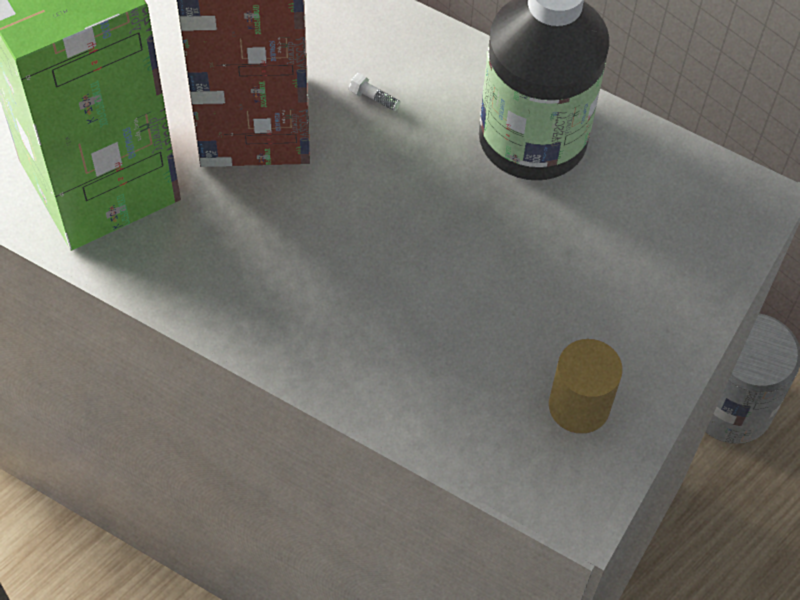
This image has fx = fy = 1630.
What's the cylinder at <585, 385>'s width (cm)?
The span of the cylinder at <585, 385> from edge to edge is 3.3 cm.

